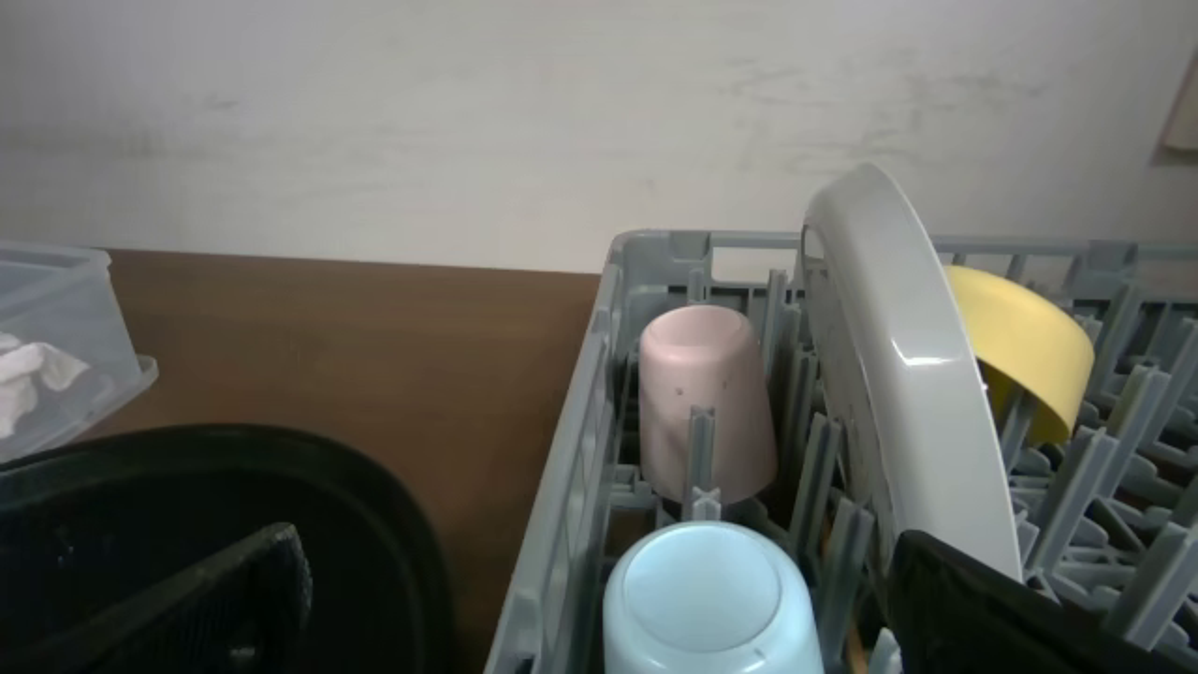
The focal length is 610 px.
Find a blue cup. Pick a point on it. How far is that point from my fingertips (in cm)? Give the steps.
Where the fingertips would meet: pixel (592, 558), depth ~ 9.5 cm
Blue cup: pixel (712, 600), depth ~ 16.4 cm
Forward = object depth - fingertip depth = 16.4 - 9.5 = 6.9 cm
Right of the fingertips ~ 3.2 cm
Down from the fingertips ~ 3.7 cm
Total distance = sqrt(forward**2 + right**2 + down**2) = sqrt(6.9**2 + 3.2**2 + 3.7**2) = 8.5 cm
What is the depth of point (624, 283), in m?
0.443
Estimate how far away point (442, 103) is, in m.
0.587
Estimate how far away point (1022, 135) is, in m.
0.498
